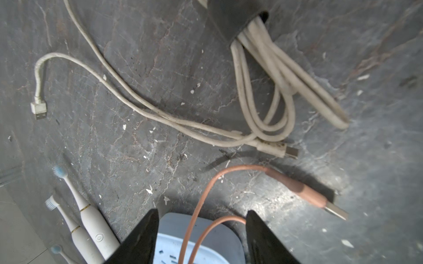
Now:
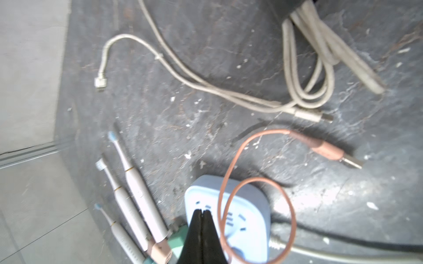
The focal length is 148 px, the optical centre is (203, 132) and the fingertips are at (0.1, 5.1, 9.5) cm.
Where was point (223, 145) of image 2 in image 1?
[186, 178]
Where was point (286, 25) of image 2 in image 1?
[235, 48]
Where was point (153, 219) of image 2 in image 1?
out of view
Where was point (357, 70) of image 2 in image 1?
[316, 105]
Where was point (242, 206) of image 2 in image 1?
[209, 257]
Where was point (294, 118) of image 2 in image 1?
[257, 150]
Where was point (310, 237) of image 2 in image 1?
out of view
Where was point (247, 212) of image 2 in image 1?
[215, 263]
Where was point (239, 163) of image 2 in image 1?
[206, 199]
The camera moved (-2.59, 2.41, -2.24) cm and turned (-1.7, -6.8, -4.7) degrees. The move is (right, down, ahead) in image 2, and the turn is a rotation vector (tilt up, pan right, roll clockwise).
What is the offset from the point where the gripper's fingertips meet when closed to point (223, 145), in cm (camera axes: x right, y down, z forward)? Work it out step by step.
Same point in image 1: (186, 178)
Lens distortion: small
Without the rotation = (186, 178) rotated by (1.7, 6.8, 4.7) degrees = (200, 172)
Parallax in y = 172 - 145 = 27 px
Pixels from centre = 172 - 132 = 40 px
Depth = (focal length * move down - pixels from centre * move ahead) / parallax = (148 * 2.41 - 40 * (-2.24)) / 27 = (356.68 - (-89.6)) / 27 = 446.28 / 27 = 16.5 cm
Right of the camera: about 2.2 cm
Down from the camera: about 1.3 cm
From the fingertips = (right, down, depth) - fingertips = (2.2, 1.3, 16.5) - (0.1, 5.1, 9.5) = (2.1, -3.8, 7.0) cm
If I closed now, would that point be between the fingertips? no
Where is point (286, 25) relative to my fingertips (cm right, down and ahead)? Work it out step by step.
Same point in image 1: (235, 48)
Lens distortion: small
Without the rotation = (235, 48) rotated by (1.7, 6.8, 4.7) degrees = (262, 43)
Parallax in x = 262 - 286 = -24 px
Pixels from centre = 262 - 203 = 59 px
Depth = (focal length * move right - pixels from centre * move ahead) / parallax = (148 * (-2.59) - 59 * (-2.24)) / (-24) = (-383.32 - (-132.16)) / (-24) = -251.16 / (-24) = 10.5 cm
Right of the camera: about 5.9 cm
Down from the camera: about -7.1 cm
From the fingertips = (right, down, depth) - fingertips = (5.9, -7.1, 10.5) - (0.1, 5.1, 9.5) = (5.8, -12.2, 1.0) cm
If I closed now, would that point be between the fingertips? no
